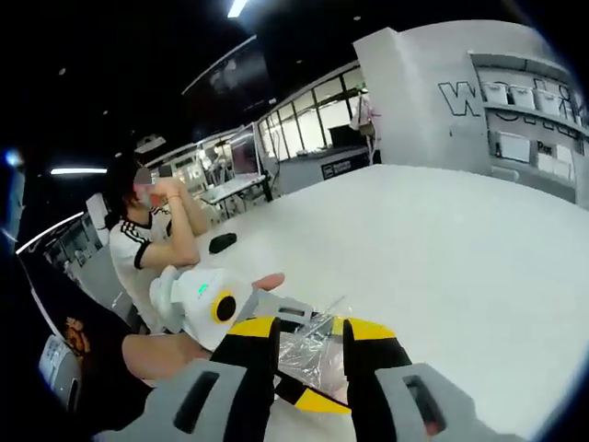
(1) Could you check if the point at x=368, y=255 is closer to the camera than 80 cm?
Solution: Yes.
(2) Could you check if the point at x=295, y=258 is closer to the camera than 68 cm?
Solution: Yes.
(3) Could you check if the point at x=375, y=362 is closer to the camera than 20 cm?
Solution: Yes.
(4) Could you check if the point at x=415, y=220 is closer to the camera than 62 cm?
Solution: Yes.
